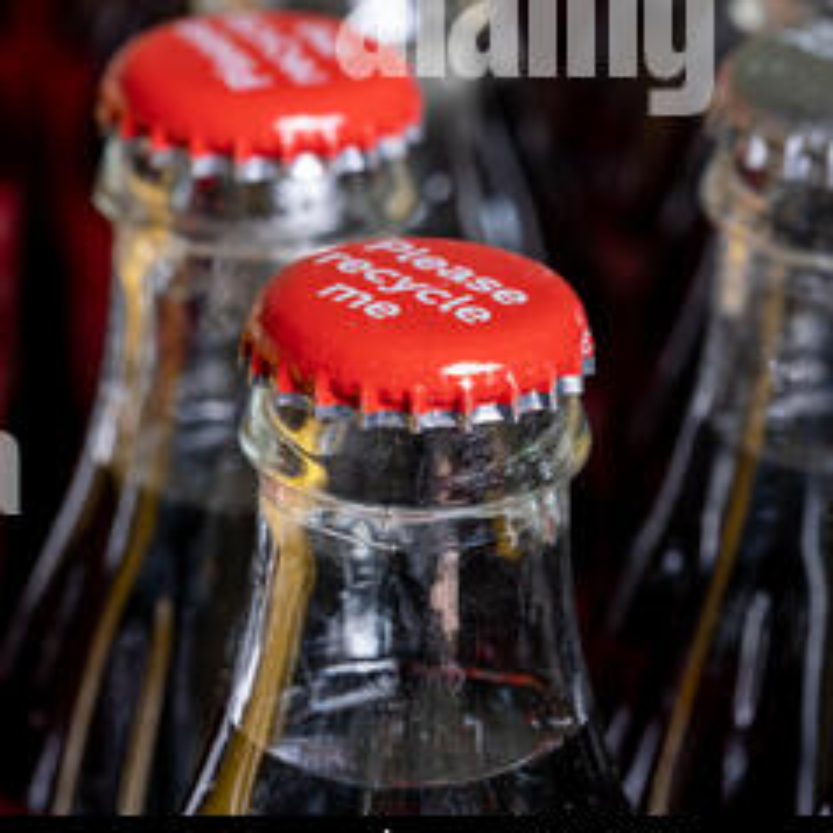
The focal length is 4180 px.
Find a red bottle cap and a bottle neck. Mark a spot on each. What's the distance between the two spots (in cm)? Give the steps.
Red bottle cap: at (421, 330), depth ≈ 38.0 cm
Bottle neck: at (411, 596), depth ≈ 38.2 cm
Gap in the image plane ≈ 2.5 cm
Depth gap = 38.2 - 38.0 = 0.2 cm
Straight-line distance = √(gap in the image plane² + depth gap²) = √(2.5² + 0.2²) = 2.5 cm
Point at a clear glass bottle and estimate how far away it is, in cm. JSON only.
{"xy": [792, 404], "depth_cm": 43.6}
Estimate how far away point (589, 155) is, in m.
0.584
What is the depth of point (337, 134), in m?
0.427
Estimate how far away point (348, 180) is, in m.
0.433
